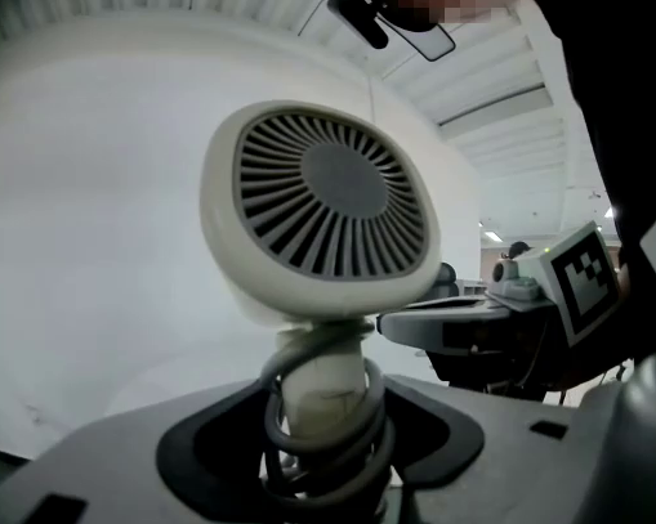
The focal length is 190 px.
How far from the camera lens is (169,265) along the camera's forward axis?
1.858ft

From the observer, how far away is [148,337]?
49.3 centimetres

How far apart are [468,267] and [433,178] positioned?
0.997m

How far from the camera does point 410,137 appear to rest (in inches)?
50.94

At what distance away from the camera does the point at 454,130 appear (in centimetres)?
171.2

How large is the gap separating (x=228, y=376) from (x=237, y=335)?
0.173 meters

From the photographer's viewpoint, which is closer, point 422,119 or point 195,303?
point 195,303

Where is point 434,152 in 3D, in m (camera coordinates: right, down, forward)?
(0.916, -0.970, 1.485)

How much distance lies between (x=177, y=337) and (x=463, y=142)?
9.596 ft

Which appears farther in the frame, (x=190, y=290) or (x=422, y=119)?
(x=422, y=119)

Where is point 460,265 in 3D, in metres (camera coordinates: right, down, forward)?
(1.271, 0.010, 1.666)

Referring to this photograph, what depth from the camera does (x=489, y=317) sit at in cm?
11.1

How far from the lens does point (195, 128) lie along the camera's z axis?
0.617m

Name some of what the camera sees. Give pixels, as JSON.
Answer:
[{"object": "handle", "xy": [325, 394]}]

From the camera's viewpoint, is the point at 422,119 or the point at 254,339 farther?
the point at 422,119

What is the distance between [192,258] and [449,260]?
1.775m

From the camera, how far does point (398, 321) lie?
15.5cm

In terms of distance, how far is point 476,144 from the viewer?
184.7 centimetres
